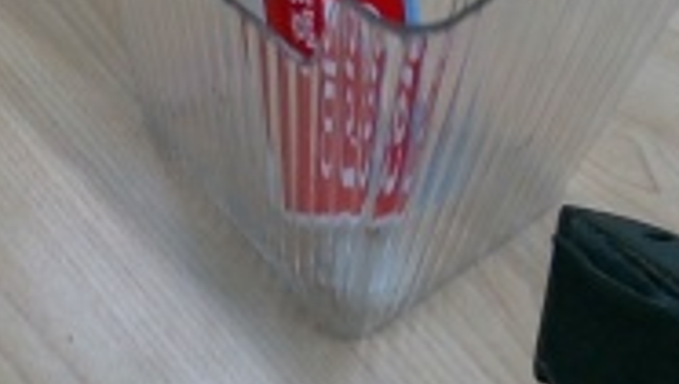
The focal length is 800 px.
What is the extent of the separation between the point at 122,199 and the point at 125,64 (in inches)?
2.23

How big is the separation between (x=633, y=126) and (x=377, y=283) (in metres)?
0.11

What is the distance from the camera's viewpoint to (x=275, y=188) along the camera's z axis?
0.603 ft

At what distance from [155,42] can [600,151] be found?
0.434 ft

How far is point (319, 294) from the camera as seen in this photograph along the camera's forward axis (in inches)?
7.75

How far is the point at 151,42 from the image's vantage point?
0.636ft

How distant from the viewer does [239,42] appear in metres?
0.15

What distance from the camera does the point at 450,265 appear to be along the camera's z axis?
8.10 inches

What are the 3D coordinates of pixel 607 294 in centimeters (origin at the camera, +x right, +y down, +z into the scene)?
(2.6, 1.0, 8.7)

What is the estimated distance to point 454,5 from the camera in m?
0.24

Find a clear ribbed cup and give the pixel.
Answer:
[377,96]

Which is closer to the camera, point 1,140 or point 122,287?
point 122,287

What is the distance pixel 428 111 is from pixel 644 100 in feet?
0.48

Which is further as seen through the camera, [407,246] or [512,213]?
[512,213]

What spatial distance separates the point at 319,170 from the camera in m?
0.16

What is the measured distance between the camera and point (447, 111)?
5.47 inches

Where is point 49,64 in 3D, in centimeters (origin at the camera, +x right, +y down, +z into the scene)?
(-9.8, -4.4, 25.6)

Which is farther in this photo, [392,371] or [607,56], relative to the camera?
[392,371]
